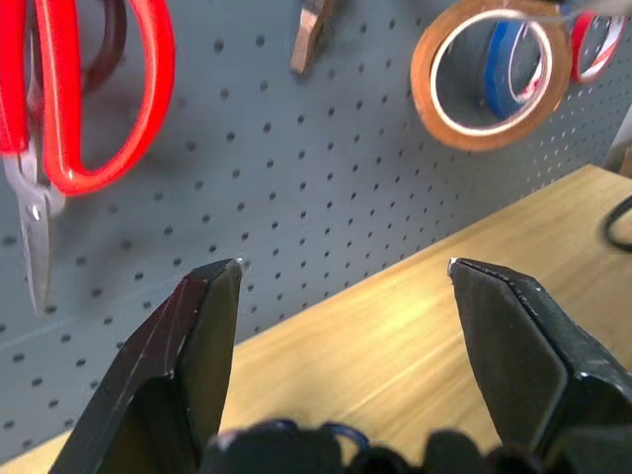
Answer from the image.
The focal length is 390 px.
> What is the depth value of the surface at 394,358?
31.9 cm
> Depth comparison between the surface at 455,423 and the surface at 116,271: which is farther?
the surface at 455,423
> Could you check which is nearer to the camera, the surface at 513,362 or the surface at 271,276?
the surface at 513,362
